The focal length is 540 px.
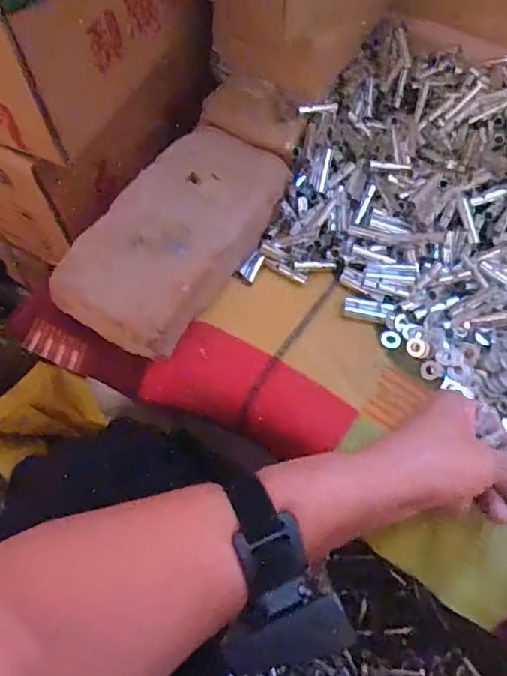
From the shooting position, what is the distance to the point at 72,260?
442 millimetres

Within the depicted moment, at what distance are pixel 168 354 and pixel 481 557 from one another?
0.907ft

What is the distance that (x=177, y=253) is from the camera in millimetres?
462

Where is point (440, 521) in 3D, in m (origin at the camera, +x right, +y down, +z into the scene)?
(0.137, 0.134, 0.394)

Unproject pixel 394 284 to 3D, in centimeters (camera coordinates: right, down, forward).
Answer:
(12.6, -4.8, 48.6)

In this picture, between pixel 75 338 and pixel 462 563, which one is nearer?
pixel 462 563

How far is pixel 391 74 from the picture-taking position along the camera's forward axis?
58.9cm

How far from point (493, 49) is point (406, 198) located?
245 millimetres

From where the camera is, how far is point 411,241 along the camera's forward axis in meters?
0.498

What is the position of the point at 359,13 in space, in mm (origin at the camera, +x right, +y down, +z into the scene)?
(112, -341, 568)

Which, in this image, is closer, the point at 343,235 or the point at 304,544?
the point at 304,544

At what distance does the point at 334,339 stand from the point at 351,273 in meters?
0.069

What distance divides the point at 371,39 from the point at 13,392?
22.50 inches

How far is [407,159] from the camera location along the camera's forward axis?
547 mm

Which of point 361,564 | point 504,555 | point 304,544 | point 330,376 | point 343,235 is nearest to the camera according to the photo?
point 304,544

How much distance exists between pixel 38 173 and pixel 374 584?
523 millimetres

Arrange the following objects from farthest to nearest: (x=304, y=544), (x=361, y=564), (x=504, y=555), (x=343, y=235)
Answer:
(x=361, y=564) > (x=343, y=235) > (x=504, y=555) > (x=304, y=544)

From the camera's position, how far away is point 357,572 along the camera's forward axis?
0.582 m

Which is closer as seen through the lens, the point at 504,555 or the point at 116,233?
the point at 504,555

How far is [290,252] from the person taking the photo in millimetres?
498

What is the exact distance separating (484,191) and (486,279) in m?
0.089

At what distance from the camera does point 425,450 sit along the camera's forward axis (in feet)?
1.068

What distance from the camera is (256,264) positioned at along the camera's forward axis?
0.496m
